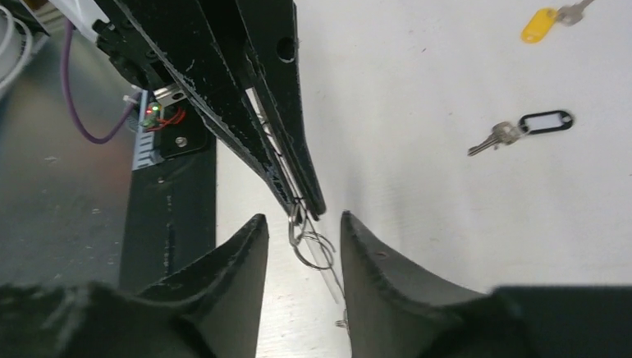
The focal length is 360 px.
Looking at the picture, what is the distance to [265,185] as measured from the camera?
40.4 cm

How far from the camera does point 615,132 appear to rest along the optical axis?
1.086ft

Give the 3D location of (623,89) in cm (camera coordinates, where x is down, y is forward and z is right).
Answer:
(-8.6, 34.5, 29.5)

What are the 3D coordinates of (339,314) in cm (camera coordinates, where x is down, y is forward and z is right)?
(12.6, 32.8, 2.1)

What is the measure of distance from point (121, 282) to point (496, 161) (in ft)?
1.409

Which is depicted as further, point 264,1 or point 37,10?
point 37,10

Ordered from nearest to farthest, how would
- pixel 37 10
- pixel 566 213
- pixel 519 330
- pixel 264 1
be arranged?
1. pixel 519 330
2. pixel 264 1
3. pixel 566 213
4. pixel 37 10

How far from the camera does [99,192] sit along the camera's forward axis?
467 mm

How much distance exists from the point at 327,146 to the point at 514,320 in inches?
14.80

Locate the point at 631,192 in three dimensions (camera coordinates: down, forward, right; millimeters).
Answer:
(12, 308, 271)

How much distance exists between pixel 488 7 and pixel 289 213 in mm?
401

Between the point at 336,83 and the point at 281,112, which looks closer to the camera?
the point at 281,112

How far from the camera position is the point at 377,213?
1.176ft

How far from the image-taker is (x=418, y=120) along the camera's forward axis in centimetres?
38.7

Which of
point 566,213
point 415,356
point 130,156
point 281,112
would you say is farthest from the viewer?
point 130,156

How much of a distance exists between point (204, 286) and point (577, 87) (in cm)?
41.6

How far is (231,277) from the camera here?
8.2 centimetres

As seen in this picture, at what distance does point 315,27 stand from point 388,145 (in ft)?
0.695

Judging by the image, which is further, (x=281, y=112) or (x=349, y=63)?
(x=349, y=63)

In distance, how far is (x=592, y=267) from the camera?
0.963 ft

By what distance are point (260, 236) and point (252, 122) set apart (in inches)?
1.91

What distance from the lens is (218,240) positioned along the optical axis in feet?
1.287

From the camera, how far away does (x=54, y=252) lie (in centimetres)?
44.6
